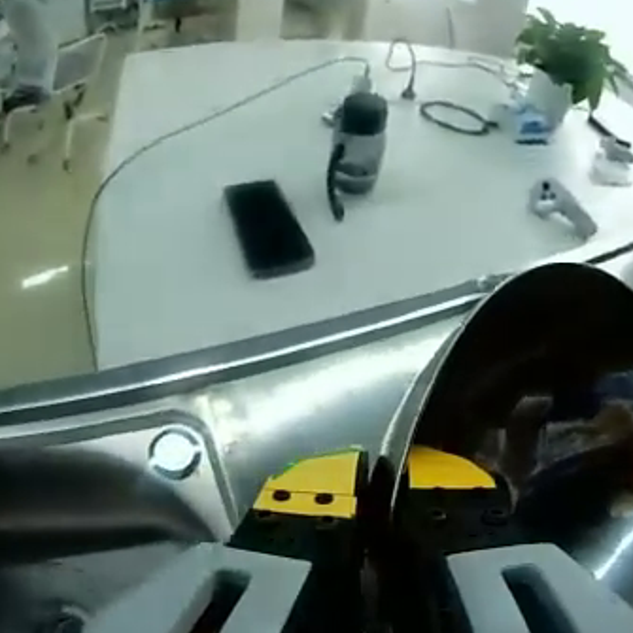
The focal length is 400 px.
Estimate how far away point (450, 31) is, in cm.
332.2
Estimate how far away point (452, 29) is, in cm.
332.3
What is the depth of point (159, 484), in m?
0.223
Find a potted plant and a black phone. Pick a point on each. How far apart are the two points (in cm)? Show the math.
Potted plant: pixel (567, 55), depth: about 91.4 cm
Black phone: pixel (274, 244), depth: about 45.1 cm
Gap in the image plane: about 91.8 cm
Depth gap = 91.4 - 45.1 = 46.3 cm
Distance = sqrt(gap in the image plane^2 + depth gap^2) = sqrt(91.8^2 + 46.3^2) = 102.8 cm
